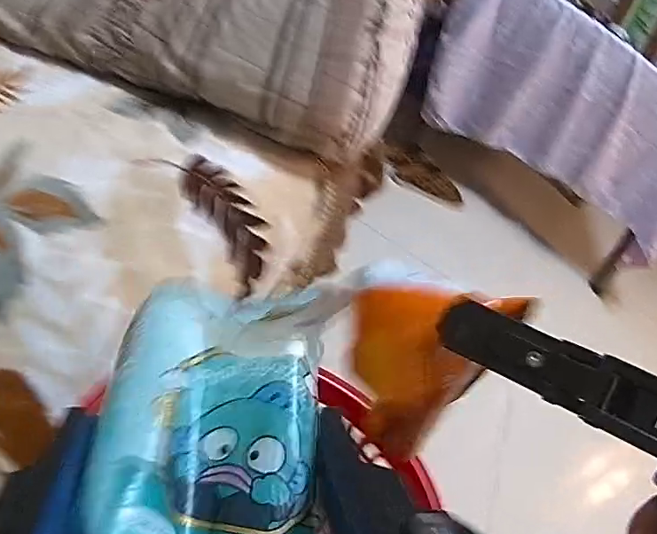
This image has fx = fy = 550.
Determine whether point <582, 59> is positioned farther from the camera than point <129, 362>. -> yes
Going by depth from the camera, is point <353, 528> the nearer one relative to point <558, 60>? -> yes
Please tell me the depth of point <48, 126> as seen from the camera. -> about 39 centimeters
